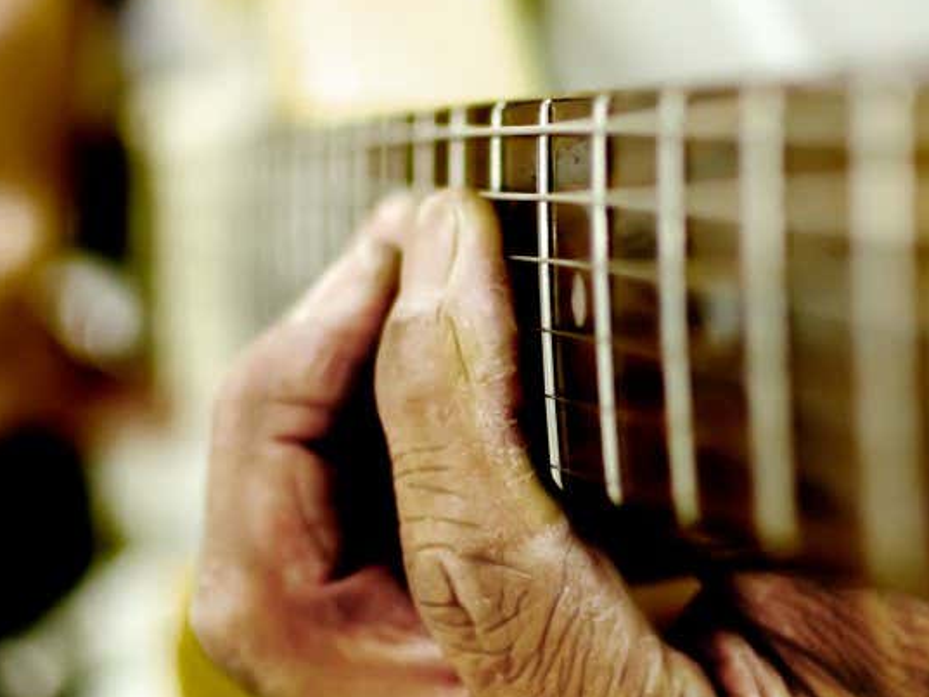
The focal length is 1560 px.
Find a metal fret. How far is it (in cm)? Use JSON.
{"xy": [888, 338], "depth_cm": 13.2}
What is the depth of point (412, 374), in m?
0.184
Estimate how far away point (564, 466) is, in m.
0.182
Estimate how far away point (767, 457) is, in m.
0.150
